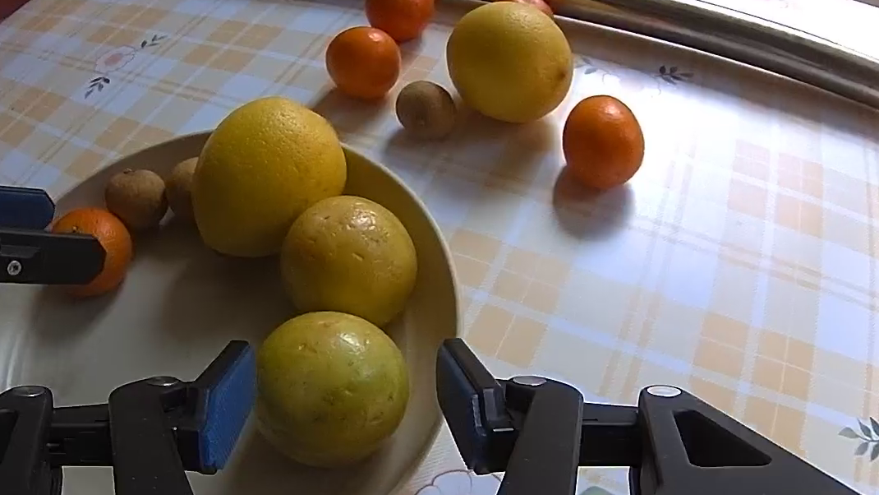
Comparing the small brown fruit @ (x=426, y=111) and the tangerine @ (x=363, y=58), the physically smaller object is the small brown fruit.
For the cream ceramic plate @ (x=185, y=300) to end up where the tangerine @ (x=363, y=58) is, the camera-frame move is 7.3 cm right, 10.9 cm up and 5.2 cm forward.
Carrying the lemon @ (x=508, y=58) to the tangerine means a horizontal move to the left in the frame.
